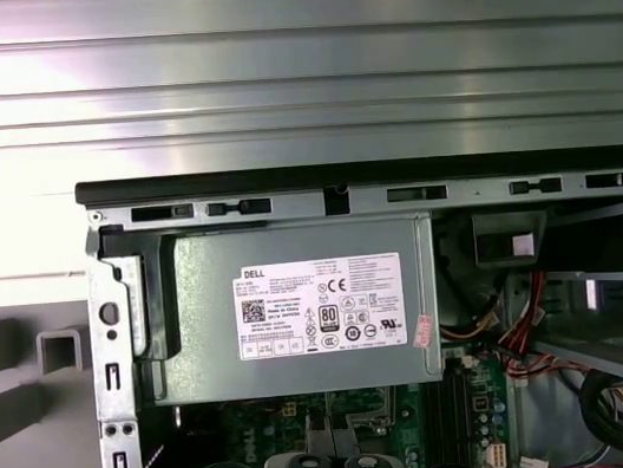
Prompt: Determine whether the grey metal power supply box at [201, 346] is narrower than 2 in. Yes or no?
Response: No.

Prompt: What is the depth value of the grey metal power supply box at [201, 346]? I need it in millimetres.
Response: 213

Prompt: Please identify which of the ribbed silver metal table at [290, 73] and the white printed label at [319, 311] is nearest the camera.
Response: white printed label

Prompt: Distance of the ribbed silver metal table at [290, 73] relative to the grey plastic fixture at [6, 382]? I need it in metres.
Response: 0.327

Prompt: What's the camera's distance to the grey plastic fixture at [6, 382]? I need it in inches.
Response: 14.1

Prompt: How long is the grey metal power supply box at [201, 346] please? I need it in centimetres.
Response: 11.9

